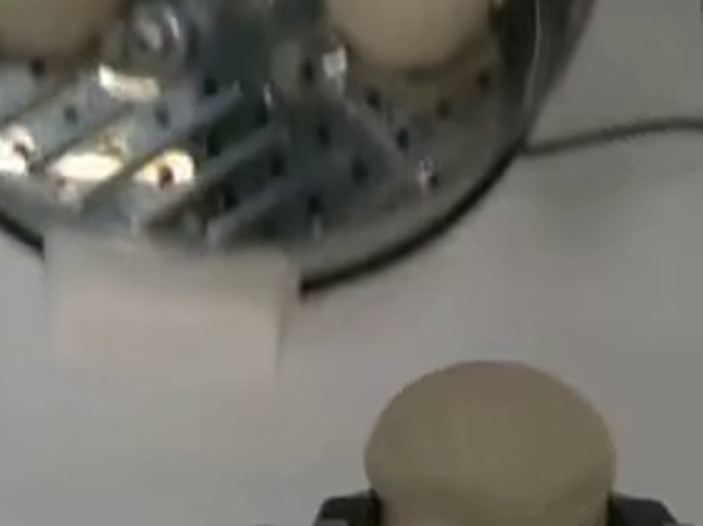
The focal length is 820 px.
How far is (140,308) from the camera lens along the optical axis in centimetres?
28.4

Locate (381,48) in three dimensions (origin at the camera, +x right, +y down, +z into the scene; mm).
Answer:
(14, -95, 371)

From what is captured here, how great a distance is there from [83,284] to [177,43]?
0.464 feet

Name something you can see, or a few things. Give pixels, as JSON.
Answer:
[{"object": "steamer", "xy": [396, 194]}]

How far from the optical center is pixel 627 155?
1.736 ft

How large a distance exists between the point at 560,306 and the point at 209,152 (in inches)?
9.61

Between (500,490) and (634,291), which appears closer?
(500,490)

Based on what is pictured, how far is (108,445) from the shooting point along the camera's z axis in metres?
0.464

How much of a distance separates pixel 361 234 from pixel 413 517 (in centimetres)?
11.7

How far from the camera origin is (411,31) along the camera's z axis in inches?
14.21

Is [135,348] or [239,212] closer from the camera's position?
[135,348]

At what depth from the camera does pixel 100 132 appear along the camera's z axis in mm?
364

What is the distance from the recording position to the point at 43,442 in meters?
0.463

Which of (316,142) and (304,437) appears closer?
(316,142)

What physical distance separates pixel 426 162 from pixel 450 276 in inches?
5.54

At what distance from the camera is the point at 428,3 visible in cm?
35.2

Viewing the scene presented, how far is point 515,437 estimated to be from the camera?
0.715 ft

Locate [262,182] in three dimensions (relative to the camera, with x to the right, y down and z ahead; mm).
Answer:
(-38, -34, 364)
